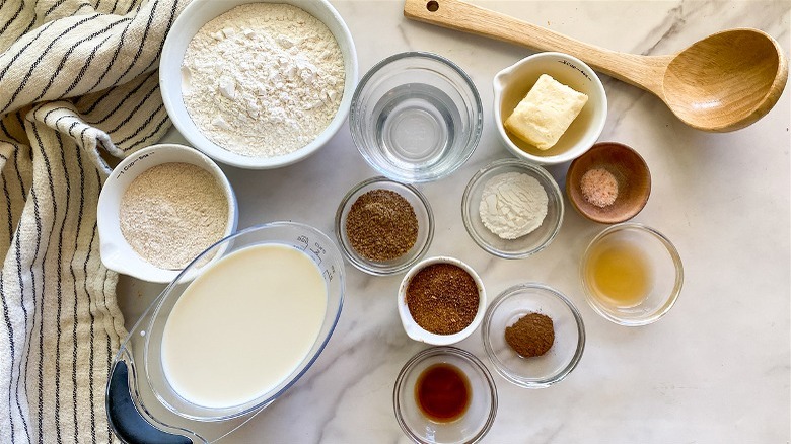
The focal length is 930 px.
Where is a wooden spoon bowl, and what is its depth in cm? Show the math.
Position in the image: (725, 80)
Endpoints: (665, 102), (784, 58)
Size in the image = sqrt((784 - 665)^2 + (102 - 58)^2) = 127 px
Actual size ≈ 10.0 cm
Depth = focal length * actual size / size in the image = 930 * 10.0 / 127 = 73.2 cm
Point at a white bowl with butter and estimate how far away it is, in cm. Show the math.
Position in the image: (563, 75)
Endpoints: (500, 71), (596, 139)
Size in the image = sqrt((596 - 500)^2 + (139 - 71)^2) = 118 px
Actual size ≈ 9.1 cm
Depth = focal length * actual size / size in the image = 930 * 9.1 / 118 = 71.7 cm
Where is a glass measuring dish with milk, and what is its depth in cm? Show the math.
Position in the image: (237, 327)
Endpoints: (142, 413), (331, 242)
Size in the image = sqrt((331 - 142)^2 + (413 - 242)^2) = 255 px
Actual size ≈ 18.4 cm
Depth = focal length * actual size / size in the image = 930 * 18.4 / 255 = 67.1 cm
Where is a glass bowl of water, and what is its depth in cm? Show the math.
Position in the image: (416, 117)
Endpoints: (349, 118), (482, 116)
Size in the image = sqrt((482 - 349)^2 + (118 - 116)^2) = 133 px
Actual size ≈ 10.7 cm
Depth = focal length * actual size / size in the image = 930 * 10.7 / 133 = 74.8 cm
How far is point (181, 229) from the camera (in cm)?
70.1
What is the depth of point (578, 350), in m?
0.730
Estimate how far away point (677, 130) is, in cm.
75.6
